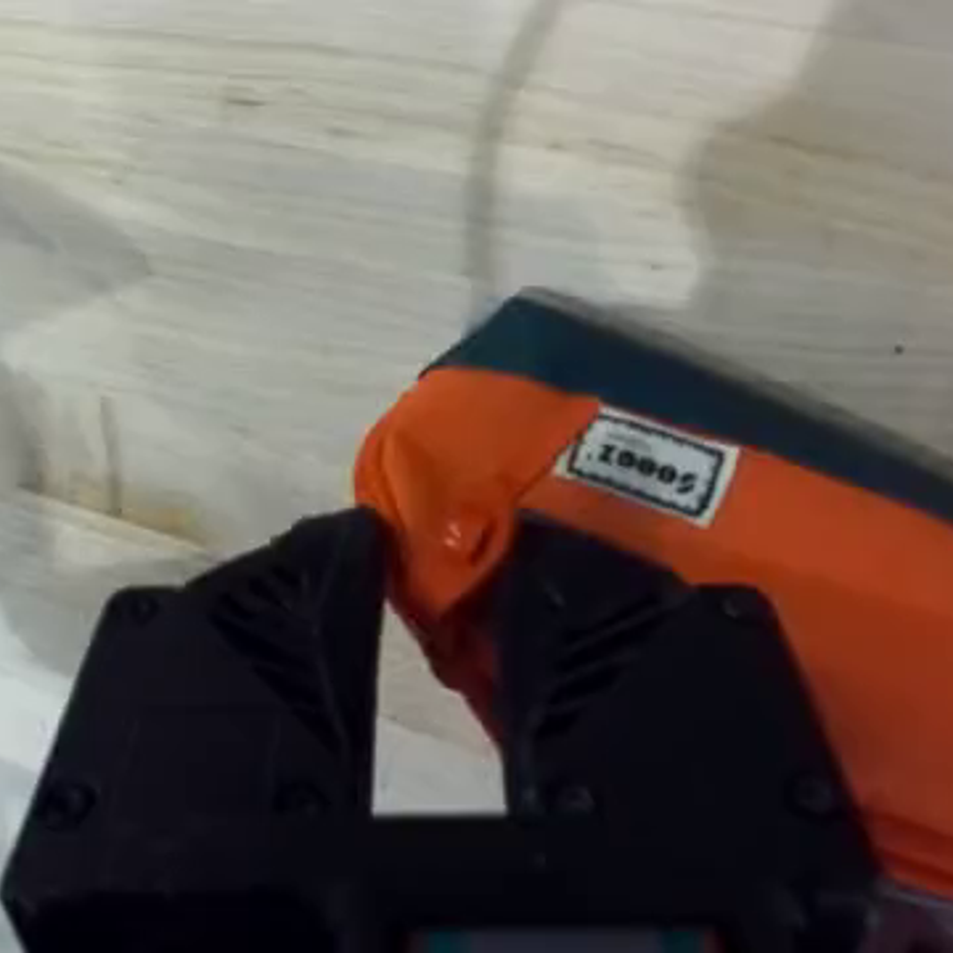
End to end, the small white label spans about 3.5 cm.
